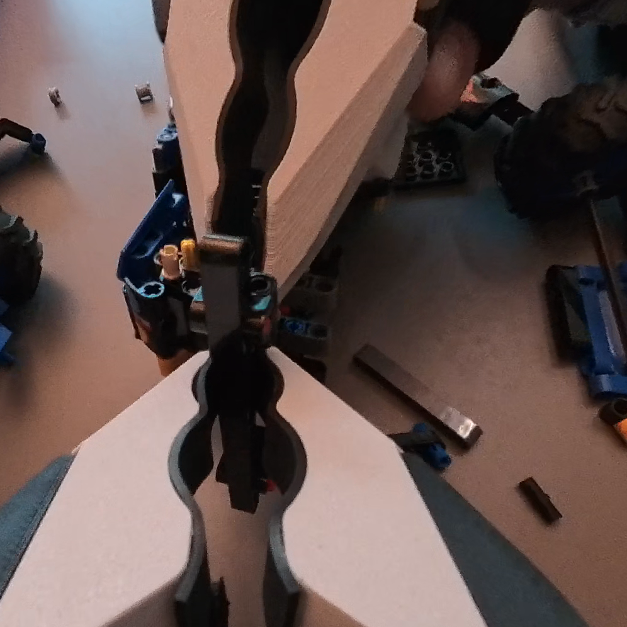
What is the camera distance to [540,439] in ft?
0.641

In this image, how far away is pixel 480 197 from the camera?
25.9 cm

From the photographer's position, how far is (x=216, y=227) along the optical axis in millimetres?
124

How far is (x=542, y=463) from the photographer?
0.190m

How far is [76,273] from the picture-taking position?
235mm

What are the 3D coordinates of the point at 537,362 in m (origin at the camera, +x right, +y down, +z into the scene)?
(0.086, 0.022, 0.213)

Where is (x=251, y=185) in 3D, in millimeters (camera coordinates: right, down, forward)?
(-17, -31, 134)

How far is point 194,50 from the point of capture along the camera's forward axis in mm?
132

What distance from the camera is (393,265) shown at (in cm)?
23.8

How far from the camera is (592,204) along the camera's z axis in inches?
8.79

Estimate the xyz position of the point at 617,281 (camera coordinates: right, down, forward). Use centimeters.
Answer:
(11.0, -0.9, 21.3)

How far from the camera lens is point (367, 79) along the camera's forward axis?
0.386 feet
